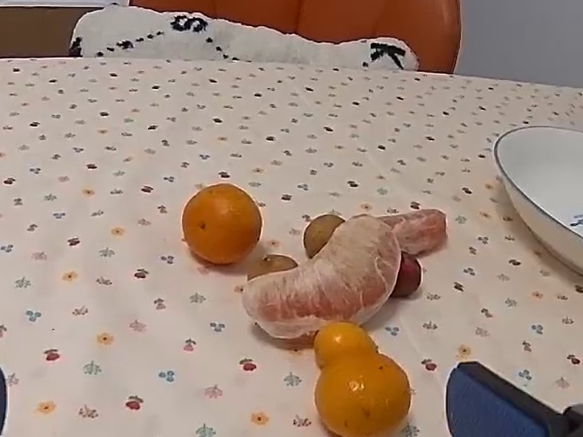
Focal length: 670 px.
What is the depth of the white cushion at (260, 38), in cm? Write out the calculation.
True size: about 46.2 cm
Edges: (72, 31), (406, 45)
Size in pixels = sqrt((406 - 72)^2 + (45 - 31)^2) = 334 px
Distance from the camera = focal length * true size / size in pixels = 670 * 46.2 / 334 = 92.7 cm
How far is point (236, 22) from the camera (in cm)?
97.7
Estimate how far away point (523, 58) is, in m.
1.573
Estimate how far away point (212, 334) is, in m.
0.313
